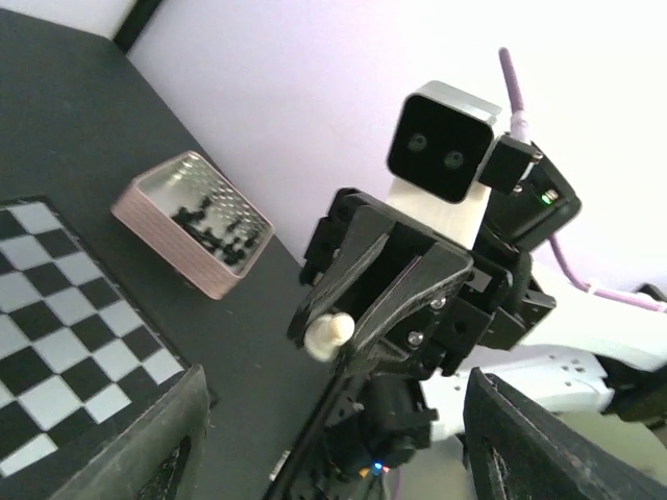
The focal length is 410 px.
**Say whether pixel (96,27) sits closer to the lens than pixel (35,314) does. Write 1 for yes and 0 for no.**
0

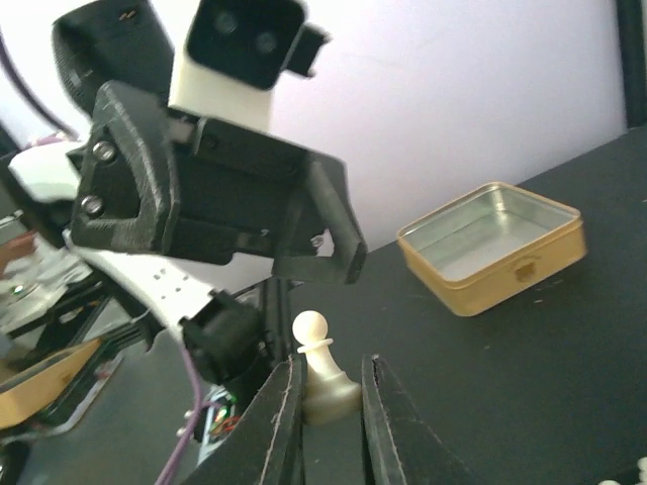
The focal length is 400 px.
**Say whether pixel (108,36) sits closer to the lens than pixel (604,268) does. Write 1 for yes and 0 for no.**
1

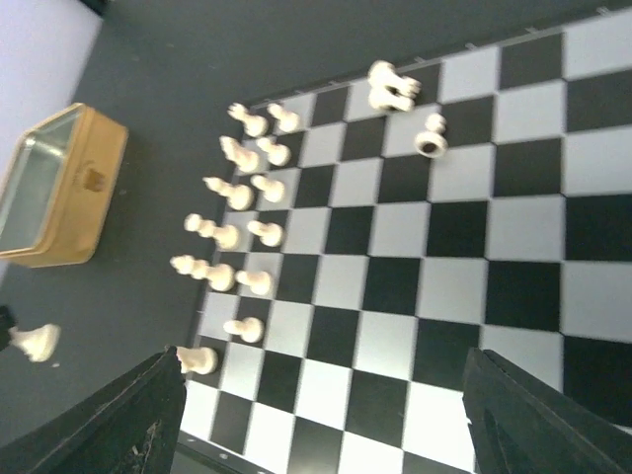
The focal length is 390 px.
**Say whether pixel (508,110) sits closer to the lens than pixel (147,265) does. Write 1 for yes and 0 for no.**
1

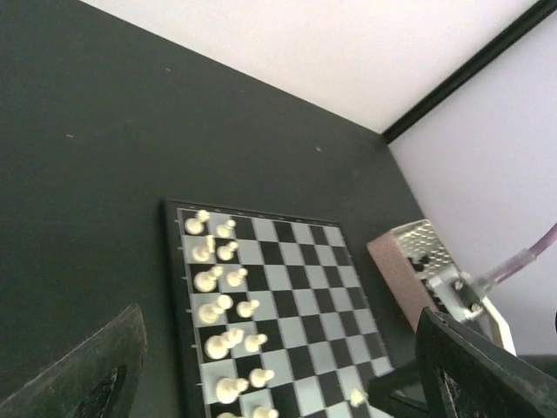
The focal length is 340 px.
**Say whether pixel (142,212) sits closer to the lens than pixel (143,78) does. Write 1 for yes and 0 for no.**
1

